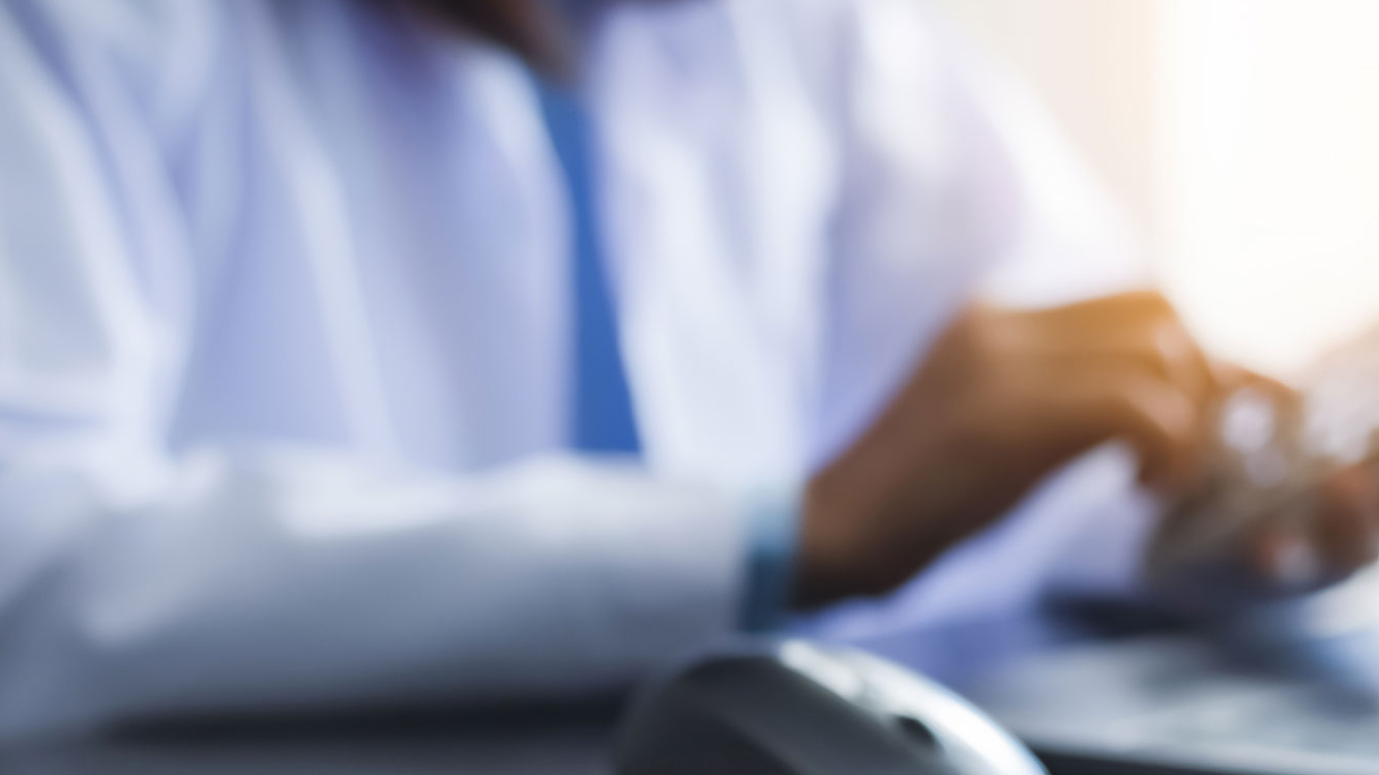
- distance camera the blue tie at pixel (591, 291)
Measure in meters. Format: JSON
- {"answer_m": 1.144}
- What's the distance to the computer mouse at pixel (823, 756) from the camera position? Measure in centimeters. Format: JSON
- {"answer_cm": 48.6}
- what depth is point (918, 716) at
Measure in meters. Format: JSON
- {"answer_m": 0.492}
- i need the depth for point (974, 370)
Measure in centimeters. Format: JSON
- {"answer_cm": 85.8}
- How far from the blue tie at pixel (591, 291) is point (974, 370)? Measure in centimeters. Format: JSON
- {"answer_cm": 34.7}
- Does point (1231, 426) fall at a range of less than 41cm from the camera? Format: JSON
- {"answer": false}
